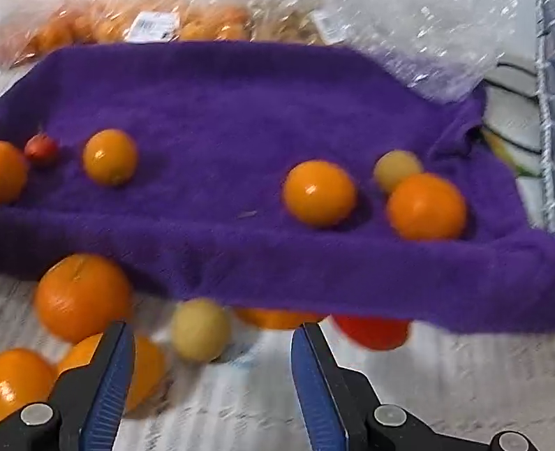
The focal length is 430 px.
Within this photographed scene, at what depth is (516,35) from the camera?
437 millimetres

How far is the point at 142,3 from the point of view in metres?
0.393

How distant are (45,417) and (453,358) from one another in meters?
0.160

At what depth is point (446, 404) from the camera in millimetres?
155

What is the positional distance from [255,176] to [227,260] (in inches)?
3.23

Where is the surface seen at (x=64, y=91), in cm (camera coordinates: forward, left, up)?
(31.0, 17.1, 11.2)

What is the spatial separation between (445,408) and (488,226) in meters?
0.096

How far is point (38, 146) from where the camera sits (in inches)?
9.38

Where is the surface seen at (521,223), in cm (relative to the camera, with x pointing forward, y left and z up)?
(18.0, -11.6, 0.1)

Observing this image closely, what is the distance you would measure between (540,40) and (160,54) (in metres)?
0.342

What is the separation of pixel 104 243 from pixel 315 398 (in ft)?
0.388

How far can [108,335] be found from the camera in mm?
101

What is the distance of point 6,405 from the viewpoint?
0.396ft

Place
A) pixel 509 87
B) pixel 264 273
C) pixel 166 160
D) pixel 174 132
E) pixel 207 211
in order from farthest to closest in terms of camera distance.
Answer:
pixel 509 87
pixel 174 132
pixel 166 160
pixel 207 211
pixel 264 273

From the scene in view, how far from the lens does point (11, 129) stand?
10.12 inches

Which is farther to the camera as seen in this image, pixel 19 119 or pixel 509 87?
pixel 509 87

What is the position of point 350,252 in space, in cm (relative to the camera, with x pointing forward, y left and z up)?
(16.8, -2.9, -1.0)

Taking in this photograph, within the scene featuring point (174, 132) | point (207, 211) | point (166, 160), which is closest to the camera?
point (207, 211)

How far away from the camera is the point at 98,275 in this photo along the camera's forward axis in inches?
6.35

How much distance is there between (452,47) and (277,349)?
0.251m

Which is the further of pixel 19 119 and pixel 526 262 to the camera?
pixel 19 119

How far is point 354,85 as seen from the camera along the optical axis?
31.1 cm

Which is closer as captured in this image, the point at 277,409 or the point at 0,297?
the point at 277,409
